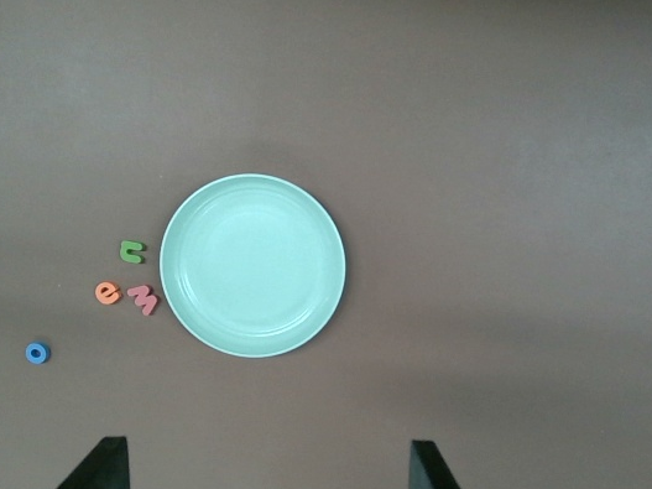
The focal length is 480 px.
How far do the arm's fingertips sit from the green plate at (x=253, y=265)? 37.6 centimeters
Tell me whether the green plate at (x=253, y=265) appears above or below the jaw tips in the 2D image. above
